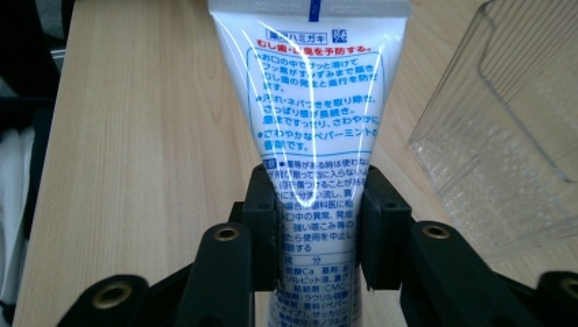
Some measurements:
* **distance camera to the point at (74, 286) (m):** 0.17
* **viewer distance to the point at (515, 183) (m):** 0.14
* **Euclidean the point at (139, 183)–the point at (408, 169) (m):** 0.19
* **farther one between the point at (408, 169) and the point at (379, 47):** point at (408, 169)
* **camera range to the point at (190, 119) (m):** 0.23
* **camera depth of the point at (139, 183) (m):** 0.20
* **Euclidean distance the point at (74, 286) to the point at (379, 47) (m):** 0.20
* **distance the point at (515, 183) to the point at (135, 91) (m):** 0.27
